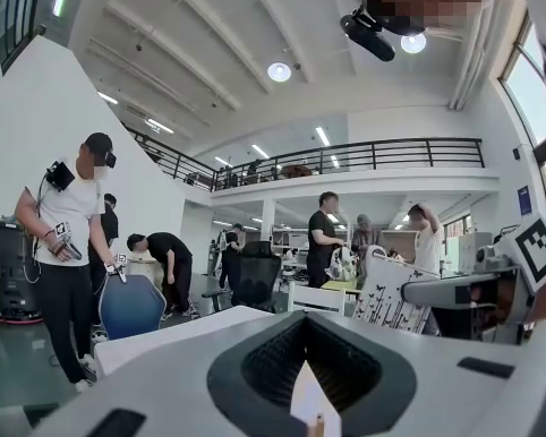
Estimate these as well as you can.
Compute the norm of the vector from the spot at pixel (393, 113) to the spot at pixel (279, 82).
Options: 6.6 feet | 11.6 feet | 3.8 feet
11.6 feet
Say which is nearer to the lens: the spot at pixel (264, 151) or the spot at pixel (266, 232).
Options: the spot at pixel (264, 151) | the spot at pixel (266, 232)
the spot at pixel (266, 232)
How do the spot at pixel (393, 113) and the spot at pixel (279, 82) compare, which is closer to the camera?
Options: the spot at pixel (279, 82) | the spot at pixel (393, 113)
the spot at pixel (393, 113)
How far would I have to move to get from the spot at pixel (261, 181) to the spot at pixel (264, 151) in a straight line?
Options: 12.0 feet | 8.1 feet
8.1 feet
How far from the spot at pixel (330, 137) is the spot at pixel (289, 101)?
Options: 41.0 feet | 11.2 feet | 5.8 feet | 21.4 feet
5.8 feet
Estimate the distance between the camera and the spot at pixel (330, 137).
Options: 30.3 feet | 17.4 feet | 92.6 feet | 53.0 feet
17.4 feet
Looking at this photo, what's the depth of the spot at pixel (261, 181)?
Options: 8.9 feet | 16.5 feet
16.5 feet
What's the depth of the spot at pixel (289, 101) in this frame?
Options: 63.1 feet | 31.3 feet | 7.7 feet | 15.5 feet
15.5 feet
